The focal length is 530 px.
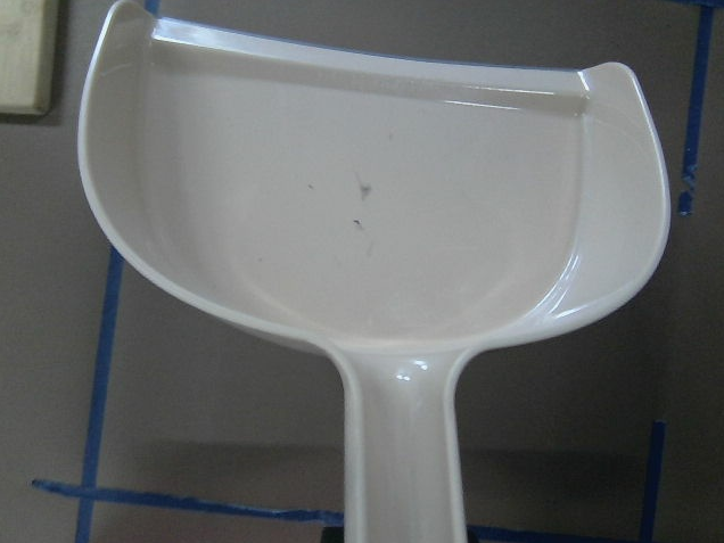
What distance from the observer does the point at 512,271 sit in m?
0.250

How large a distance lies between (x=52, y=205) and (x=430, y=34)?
28.9 cm

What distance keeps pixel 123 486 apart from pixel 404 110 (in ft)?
1.026

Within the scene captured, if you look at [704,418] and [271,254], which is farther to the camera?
[704,418]

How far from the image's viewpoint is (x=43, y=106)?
14.36 inches

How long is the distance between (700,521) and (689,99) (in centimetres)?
30.4

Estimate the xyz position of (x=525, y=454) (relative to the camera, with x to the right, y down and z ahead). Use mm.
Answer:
(116, 130, 374)

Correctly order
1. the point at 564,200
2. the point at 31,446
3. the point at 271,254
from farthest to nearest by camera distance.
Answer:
the point at 31,446 > the point at 564,200 > the point at 271,254

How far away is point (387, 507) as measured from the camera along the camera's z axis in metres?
0.137

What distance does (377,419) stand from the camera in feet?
0.488

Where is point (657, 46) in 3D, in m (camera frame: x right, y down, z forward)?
(0.212, -0.162, 0.379)

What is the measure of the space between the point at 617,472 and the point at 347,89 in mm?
321

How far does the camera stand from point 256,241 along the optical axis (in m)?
0.238

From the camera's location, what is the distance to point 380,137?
0.272 metres

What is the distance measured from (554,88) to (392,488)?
0.852ft

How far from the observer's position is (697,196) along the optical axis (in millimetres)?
379

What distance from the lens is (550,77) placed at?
31.3 centimetres

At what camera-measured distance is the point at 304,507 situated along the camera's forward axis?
0.370 meters

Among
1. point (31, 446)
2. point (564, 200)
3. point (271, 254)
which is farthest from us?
point (31, 446)

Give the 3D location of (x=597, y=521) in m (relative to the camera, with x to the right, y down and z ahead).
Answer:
(0.168, 0.179, 0.375)

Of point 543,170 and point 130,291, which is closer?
point 543,170

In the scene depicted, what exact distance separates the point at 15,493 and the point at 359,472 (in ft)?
1.123
